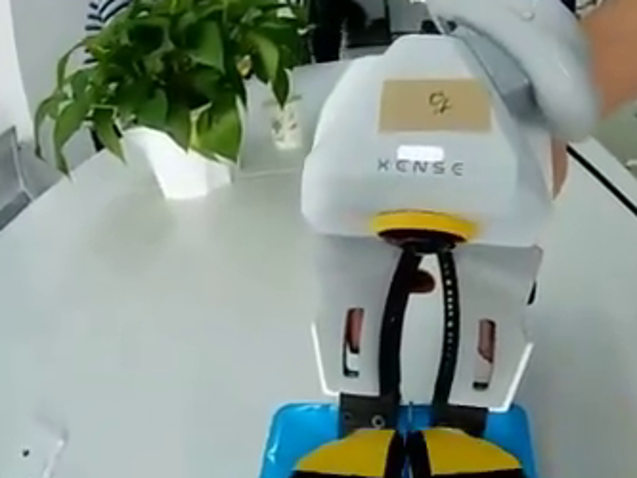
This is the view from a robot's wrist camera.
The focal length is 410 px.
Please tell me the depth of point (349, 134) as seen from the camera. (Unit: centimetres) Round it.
9 cm.
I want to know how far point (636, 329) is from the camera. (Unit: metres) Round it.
The depth is 0.23 m.
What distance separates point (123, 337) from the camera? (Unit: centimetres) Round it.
Around 34 cm.
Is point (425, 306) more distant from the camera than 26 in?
no
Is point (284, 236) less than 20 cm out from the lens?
no
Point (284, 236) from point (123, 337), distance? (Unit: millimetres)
roughly 200 mm
